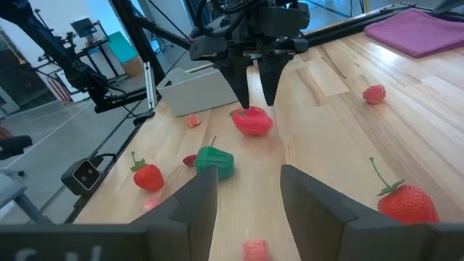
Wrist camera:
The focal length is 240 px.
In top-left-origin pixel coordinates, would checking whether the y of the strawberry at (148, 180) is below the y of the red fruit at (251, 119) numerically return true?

no

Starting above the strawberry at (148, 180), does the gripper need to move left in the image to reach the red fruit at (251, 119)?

no

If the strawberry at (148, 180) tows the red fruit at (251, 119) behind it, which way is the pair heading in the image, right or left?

left

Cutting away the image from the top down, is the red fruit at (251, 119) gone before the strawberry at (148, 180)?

yes

